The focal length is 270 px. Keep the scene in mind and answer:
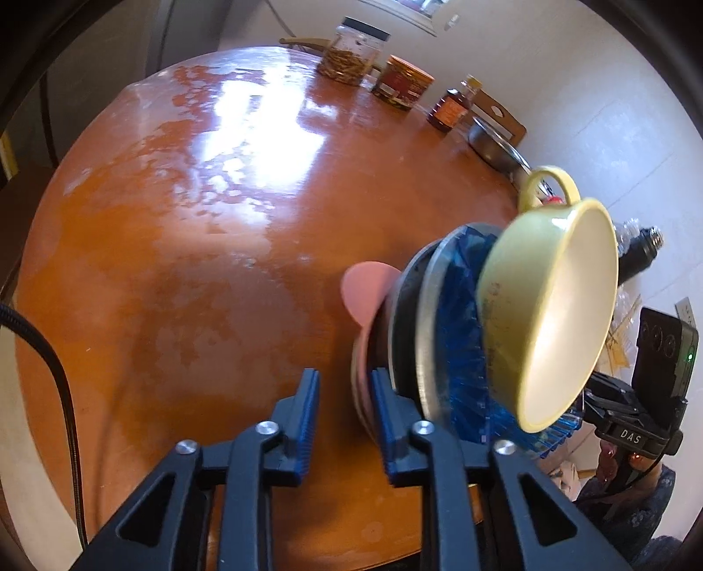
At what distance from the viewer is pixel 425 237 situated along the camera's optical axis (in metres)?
0.24

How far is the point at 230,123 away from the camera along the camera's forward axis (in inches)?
7.98

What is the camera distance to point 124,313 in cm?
10.8

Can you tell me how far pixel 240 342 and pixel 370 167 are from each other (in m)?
0.22

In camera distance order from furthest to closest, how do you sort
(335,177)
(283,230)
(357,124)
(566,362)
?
(357,124) → (335,177) → (283,230) → (566,362)

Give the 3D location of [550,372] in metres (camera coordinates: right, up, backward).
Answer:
(0.107, -0.035, -0.111)

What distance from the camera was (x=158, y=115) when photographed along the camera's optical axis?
0.17 meters

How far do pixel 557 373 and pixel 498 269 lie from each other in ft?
0.24

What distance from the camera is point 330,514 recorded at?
112mm

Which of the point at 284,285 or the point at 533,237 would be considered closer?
the point at 533,237

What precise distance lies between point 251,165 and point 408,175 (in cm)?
18.6

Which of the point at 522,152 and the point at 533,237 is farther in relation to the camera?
the point at 522,152

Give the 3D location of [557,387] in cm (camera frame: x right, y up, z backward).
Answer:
(11.6, -4.5, -11.2)

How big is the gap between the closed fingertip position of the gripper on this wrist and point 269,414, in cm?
4.5

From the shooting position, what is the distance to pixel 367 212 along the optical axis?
0.732 feet

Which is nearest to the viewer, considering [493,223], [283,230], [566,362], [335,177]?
[566,362]

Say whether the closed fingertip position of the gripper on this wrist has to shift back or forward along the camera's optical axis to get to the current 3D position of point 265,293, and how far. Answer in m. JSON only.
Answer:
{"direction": "forward", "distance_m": 0.021}

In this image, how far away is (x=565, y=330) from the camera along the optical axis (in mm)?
113

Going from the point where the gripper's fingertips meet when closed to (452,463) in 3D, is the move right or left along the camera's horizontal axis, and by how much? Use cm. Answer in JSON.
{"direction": "right", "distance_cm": 2.8}

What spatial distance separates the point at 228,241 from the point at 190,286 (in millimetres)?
39

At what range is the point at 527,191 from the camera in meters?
0.10

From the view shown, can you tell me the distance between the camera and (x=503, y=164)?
0.50m

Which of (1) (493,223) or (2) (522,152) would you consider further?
(2) (522,152)

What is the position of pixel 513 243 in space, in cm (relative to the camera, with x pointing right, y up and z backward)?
(7.0, 2.7, -9.7)

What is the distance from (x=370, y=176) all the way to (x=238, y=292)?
0.18 metres

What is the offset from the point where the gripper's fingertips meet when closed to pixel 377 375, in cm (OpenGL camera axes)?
(1.2, 0.6, 2.2)

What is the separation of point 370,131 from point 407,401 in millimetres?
345
